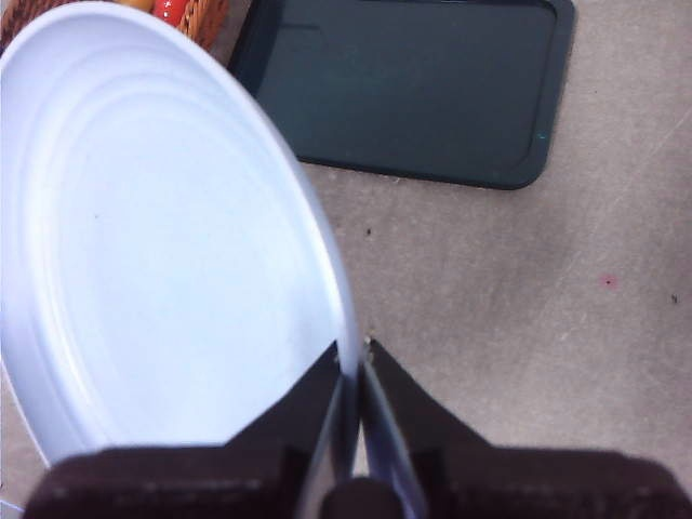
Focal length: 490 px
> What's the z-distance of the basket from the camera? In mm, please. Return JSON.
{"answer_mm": 374}
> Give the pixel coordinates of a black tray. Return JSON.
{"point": [411, 88]}
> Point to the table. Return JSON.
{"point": [541, 293]}
